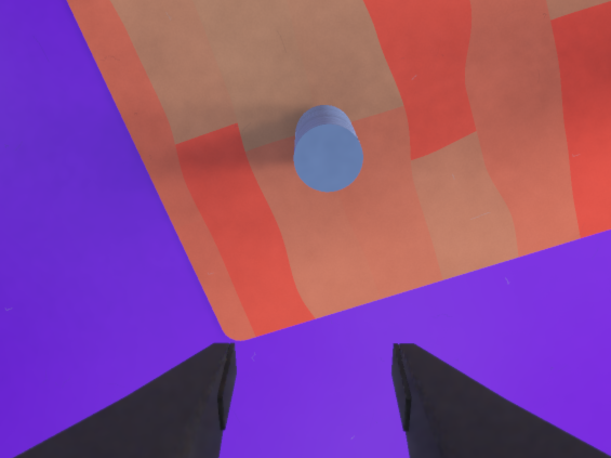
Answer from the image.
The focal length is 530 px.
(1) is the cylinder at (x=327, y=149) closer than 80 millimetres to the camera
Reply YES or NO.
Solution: NO
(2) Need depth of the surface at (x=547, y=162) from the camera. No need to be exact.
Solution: 241 millimetres
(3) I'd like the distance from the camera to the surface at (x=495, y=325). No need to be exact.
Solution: 273 millimetres
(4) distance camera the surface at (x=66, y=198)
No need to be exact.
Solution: 247 millimetres
